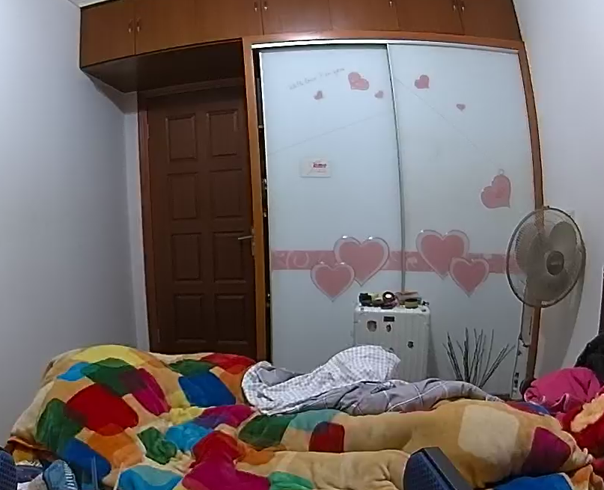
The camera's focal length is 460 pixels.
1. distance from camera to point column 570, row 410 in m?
1.17 metres.
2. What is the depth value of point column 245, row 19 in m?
2.38 metres.
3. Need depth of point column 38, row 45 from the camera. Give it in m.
2.01 metres.
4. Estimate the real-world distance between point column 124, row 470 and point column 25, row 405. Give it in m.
1.36 metres.
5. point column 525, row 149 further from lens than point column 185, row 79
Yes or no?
No.
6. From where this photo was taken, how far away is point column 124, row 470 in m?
0.79 metres.
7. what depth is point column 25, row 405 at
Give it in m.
1.77 metres.
